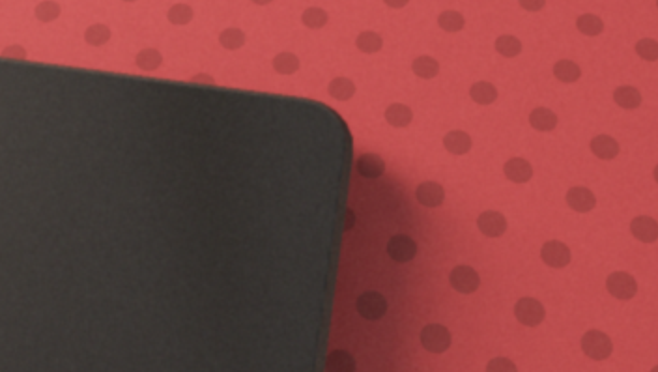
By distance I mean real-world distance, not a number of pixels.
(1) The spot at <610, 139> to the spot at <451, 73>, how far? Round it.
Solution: 0.03 meters.
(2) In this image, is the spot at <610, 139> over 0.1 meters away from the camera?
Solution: Yes.
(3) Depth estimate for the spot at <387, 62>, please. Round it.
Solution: 0.22 meters.
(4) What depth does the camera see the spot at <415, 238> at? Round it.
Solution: 0.21 meters.
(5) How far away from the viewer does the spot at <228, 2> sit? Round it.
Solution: 0.23 meters.
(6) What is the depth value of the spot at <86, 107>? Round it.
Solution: 0.20 meters.
